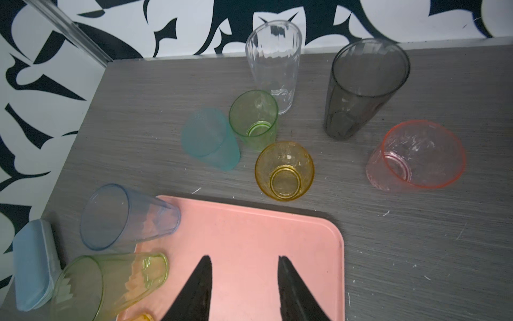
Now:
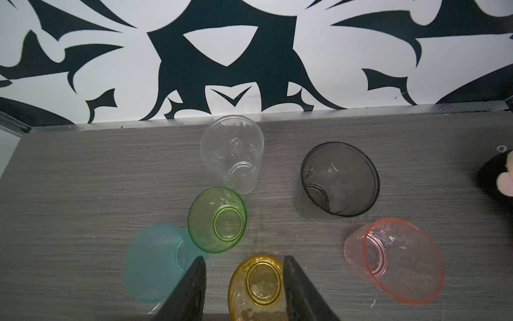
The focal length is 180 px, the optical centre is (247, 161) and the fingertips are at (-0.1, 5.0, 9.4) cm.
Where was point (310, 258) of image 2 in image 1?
[331, 171]
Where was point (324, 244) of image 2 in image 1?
[347, 161]
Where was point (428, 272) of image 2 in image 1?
[449, 162]
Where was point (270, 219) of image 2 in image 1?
[298, 136]
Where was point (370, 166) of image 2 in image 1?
[404, 57]
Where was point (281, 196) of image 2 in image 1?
[312, 119]
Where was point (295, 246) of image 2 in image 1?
[319, 160]
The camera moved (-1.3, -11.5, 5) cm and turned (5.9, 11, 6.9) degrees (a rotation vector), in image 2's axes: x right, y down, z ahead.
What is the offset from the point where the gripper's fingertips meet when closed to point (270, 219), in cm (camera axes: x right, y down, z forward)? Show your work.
Same point in image 1: (298, 136)
Lens distortion: small, but non-square pixels can throw off triangulation
Depth by eye ≈ 32.7 cm
Right of the camera ≈ 4.2 cm
Down from the camera ≈ 9.9 cm
From the fingertips = (right, down, depth) - fingertips = (4.2, 9.9, 32.7) - (-0.1, 5.0, 9.4) = (4.3, 4.9, 23.3) cm
Would the fingertips close on that exact spot? no
